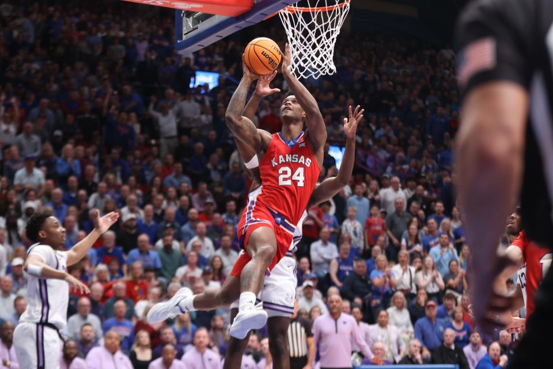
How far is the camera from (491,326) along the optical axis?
6.27ft

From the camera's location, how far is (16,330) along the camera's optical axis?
6.90 meters

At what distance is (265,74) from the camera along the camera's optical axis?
652 cm

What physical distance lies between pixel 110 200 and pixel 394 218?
5.99 meters

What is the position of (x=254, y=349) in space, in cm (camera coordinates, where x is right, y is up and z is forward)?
(-34, -257, 1101)

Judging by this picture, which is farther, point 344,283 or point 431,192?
point 431,192

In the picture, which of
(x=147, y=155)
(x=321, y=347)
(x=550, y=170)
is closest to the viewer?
(x=550, y=170)

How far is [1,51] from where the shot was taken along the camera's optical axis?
1506cm

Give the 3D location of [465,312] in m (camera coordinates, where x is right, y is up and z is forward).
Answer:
(3.42, -2.30, 12.75)

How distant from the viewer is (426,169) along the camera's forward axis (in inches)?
705

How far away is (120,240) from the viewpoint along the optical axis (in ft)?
40.1

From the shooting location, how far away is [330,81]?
1947 cm

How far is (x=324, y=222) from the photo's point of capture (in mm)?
14289

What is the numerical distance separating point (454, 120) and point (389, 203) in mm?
6018

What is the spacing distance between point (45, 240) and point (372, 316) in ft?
24.1

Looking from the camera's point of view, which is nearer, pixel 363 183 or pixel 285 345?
pixel 285 345

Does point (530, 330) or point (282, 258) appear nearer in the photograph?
point (530, 330)

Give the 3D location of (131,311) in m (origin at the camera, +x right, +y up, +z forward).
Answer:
(-2.22, -1.94, 10.83)

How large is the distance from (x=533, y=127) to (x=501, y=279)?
1.70 feet

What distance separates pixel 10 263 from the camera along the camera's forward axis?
10.8 m

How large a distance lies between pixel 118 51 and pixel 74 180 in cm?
495

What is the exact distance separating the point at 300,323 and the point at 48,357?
16.6 ft

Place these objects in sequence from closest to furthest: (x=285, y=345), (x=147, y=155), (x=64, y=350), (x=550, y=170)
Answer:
(x=550, y=170) → (x=285, y=345) → (x=64, y=350) → (x=147, y=155)
